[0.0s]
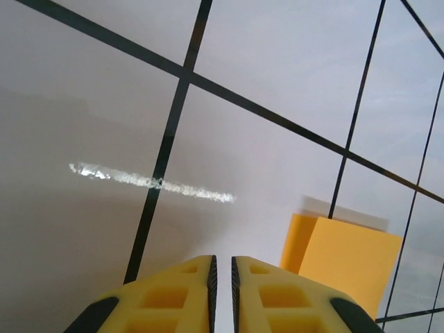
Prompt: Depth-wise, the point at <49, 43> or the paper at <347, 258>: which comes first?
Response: point at <49, 43>

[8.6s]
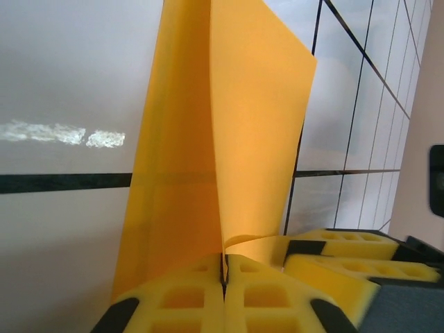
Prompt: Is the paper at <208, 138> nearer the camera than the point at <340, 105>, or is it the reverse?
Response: paper at <208, 138>

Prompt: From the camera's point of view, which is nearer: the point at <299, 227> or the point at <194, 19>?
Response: point at <194, 19>

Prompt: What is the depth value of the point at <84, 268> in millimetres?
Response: 70

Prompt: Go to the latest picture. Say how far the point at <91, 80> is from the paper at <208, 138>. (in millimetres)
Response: 43

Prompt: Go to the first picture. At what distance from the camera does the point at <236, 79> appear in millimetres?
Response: 103

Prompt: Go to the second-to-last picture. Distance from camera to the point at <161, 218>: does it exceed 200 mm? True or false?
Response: false

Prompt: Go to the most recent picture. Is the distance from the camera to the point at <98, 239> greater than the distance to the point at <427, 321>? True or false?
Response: false

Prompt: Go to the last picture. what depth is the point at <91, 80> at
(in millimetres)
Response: 64

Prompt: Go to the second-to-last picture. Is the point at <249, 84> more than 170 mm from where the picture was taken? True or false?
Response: false

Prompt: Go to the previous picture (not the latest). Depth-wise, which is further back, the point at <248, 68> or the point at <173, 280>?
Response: point at <248, 68>

